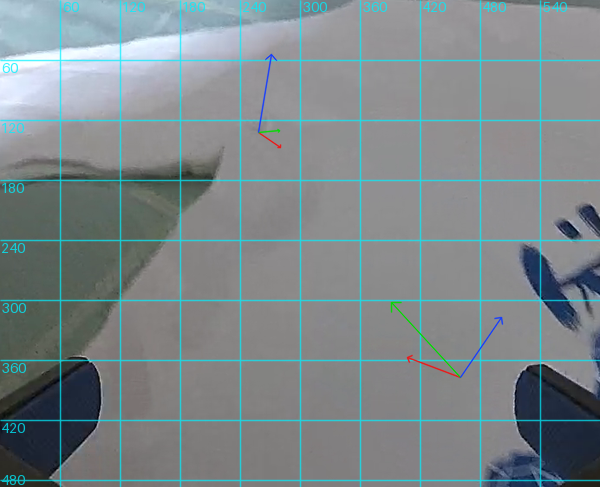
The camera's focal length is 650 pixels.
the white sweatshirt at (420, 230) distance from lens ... 9.7 inches
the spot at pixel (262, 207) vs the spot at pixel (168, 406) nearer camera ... The spot at pixel (168, 406)
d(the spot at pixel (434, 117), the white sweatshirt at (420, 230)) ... 2.6 inches
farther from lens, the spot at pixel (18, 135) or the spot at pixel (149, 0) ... The spot at pixel (149, 0)
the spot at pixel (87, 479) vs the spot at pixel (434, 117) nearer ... The spot at pixel (87, 479)
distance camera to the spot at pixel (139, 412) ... 8.7 inches
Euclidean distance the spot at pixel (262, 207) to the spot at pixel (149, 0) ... 10.3 inches
